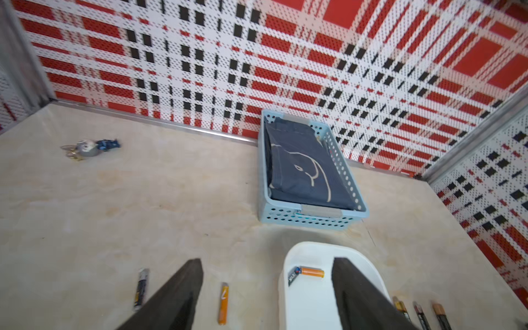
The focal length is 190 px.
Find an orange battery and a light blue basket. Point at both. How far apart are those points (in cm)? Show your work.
Orange battery: pixel (312, 272), depth ≈ 32.4 cm
Light blue basket: pixel (279, 212), depth ≈ 34.4 cm
Gap in the image plane ≈ 10.8 cm
Depth gap = 34.4 − 32.4 = 2.0 cm
Distance = √(gap in the image plane² + depth gap²) = √(10.8² + 2.0²) = 11.0 cm
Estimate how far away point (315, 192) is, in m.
0.346
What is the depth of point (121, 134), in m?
0.429
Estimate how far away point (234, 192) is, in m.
0.408
